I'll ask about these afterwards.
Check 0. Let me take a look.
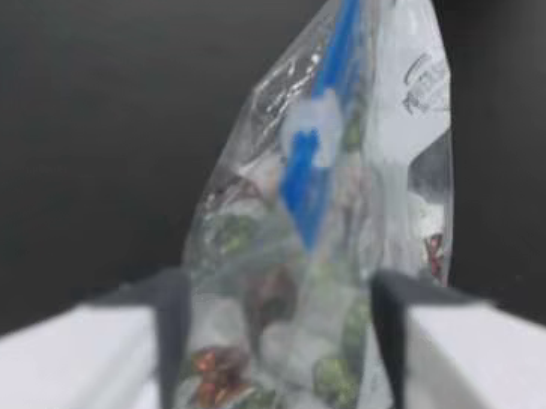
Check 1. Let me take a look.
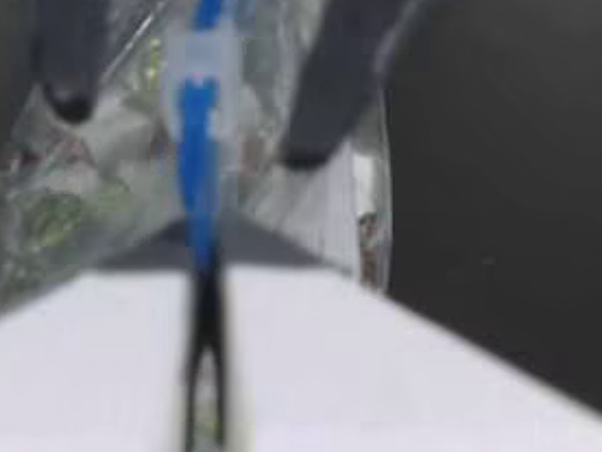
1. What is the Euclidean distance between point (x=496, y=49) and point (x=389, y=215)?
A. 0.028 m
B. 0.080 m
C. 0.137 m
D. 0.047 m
B
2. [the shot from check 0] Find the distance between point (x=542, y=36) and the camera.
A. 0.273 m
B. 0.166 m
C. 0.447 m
C
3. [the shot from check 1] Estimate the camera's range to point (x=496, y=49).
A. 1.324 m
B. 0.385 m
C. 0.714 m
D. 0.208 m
B
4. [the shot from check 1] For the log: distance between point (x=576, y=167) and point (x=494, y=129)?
0.023 m
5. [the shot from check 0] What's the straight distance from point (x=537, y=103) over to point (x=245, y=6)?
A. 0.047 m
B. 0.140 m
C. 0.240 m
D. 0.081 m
B
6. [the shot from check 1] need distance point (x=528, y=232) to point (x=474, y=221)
0.013 m
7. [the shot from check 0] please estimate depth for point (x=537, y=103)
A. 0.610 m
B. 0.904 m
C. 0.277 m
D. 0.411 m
D
